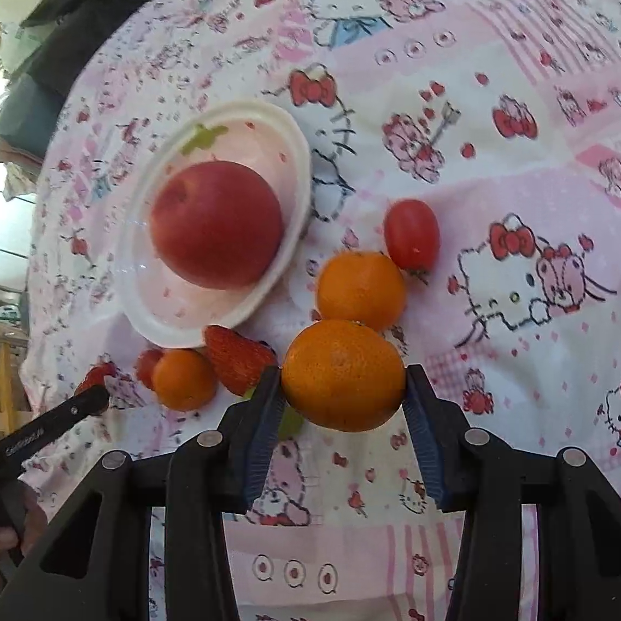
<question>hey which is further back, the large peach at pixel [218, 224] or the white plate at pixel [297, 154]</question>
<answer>I think the white plate.</answer>
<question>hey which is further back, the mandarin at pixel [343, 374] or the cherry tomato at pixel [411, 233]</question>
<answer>I think the cherry tomato.</answer>
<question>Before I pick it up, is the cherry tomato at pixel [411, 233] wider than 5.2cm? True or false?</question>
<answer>false</answer>
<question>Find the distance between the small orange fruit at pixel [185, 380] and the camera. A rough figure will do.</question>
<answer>That's 19cm.</answer>
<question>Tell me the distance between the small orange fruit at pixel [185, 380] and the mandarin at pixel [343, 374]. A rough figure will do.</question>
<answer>My estimate is 13cm.</answer>
